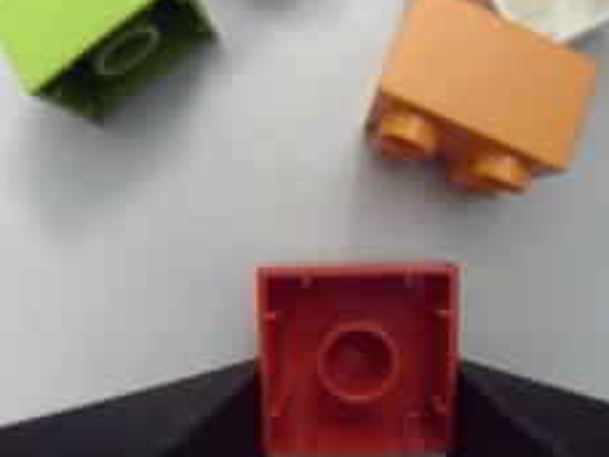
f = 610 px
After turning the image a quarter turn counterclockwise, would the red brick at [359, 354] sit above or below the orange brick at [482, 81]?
below
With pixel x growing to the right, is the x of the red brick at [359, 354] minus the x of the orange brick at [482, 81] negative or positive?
negative
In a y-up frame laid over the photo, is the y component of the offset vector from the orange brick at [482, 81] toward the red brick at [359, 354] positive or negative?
negative
